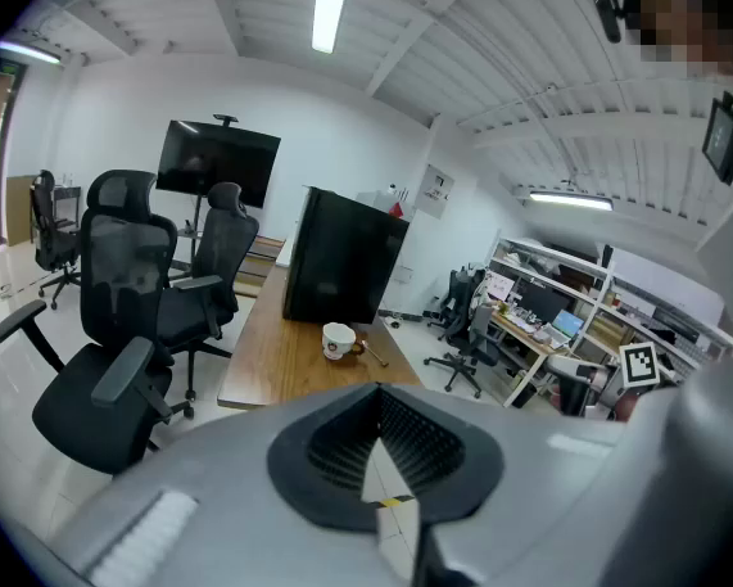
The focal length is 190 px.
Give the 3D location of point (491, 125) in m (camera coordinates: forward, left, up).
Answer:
(1.689, -1.544, 2.100)

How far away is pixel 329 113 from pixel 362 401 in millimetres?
2677

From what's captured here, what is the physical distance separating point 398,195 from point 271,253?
164.4 cm

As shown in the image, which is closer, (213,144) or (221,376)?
(221,376)

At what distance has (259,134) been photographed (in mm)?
1384

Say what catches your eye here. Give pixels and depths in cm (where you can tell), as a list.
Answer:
- spoon (371, 352): 70.7 cm
- cup (338, 339)

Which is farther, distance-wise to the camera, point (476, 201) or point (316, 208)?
point (476, 201)

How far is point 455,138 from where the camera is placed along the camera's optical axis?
2039 mm

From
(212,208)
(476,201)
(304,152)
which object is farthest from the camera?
(476,201)

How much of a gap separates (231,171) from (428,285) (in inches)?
111.14

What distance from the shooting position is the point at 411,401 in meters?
0.086

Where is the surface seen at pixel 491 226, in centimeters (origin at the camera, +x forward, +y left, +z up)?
(285.2, -210.9, 113.1)

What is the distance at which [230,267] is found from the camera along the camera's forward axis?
1.002 metres

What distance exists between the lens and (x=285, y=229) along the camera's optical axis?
2.093 m

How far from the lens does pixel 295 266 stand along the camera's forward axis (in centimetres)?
64.6

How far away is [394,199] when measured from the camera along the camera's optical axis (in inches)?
71.03

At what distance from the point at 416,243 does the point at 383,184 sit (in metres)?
0.876

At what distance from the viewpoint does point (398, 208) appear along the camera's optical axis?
1.858m
